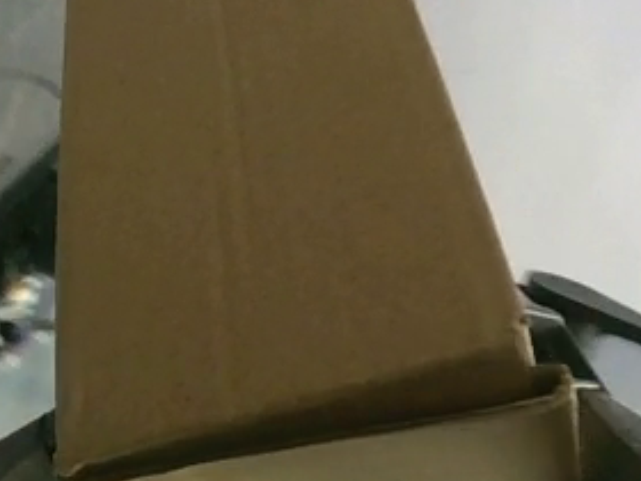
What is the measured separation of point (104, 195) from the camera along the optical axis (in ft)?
0.42

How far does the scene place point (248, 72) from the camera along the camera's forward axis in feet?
0.44

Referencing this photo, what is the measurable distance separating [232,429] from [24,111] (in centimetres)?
45.1

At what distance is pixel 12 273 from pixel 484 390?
0.47 metres

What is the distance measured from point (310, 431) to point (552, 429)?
0.095 ft

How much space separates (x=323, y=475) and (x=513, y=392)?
26 millimetres

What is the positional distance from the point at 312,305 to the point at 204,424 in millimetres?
19

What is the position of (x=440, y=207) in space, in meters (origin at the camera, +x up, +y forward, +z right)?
(0.004, 0.112, 0.015)

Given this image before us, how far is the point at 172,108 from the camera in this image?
0.443 feet

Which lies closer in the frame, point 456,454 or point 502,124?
point 456,454

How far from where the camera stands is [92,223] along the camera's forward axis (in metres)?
0.13

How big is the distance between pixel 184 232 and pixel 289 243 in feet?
0.05

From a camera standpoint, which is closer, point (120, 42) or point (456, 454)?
point (456, 454)

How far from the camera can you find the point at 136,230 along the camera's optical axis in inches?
4.87

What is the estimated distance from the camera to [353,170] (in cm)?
11.9

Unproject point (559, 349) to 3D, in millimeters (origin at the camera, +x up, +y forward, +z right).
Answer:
(-30, 241, 65)

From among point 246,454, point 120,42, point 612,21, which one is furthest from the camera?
point 612,21

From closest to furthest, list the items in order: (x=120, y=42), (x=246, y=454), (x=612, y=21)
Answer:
(x=246, y=454), (x=120, y=42), (x=612, y=21)

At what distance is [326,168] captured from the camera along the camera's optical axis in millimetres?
120

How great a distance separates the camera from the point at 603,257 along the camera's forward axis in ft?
2.76

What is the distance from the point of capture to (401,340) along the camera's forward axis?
0.337 feet

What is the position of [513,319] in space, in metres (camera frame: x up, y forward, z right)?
(-0.009, 0.100, 0.022)
